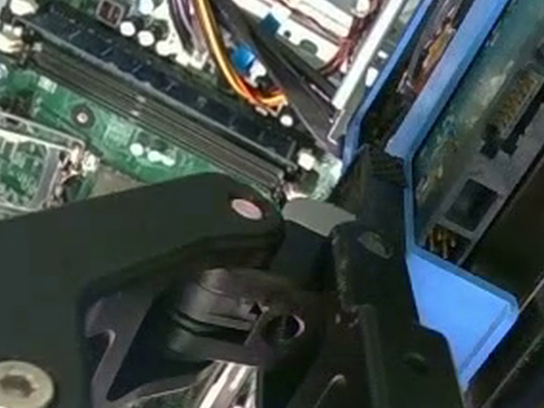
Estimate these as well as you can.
3D dist the point at [52, 136] to the point at [41, 29]: 65mm
lens-to-point at [37, 179] distance: 421mm
greater camera distance (the point at [87, 113], the point at [276, 0]): the point at [87, 113]
